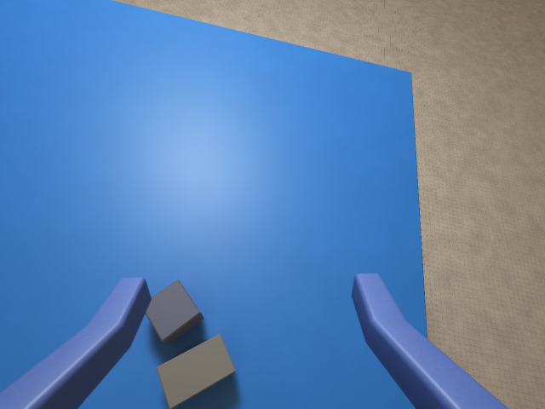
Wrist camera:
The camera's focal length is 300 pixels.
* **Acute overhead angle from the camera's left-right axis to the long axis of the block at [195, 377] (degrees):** 28
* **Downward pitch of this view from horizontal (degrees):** 61
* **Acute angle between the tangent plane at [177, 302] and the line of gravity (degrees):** 90
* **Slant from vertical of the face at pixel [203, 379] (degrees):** 90
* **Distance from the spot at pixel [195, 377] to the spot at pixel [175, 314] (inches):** 2
